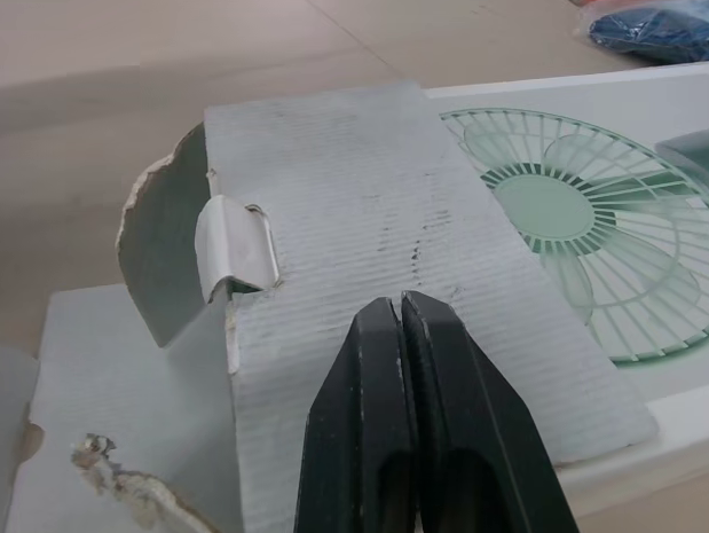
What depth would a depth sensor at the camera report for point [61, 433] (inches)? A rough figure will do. 6
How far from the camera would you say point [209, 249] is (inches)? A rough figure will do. 4
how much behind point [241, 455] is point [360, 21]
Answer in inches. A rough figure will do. 13
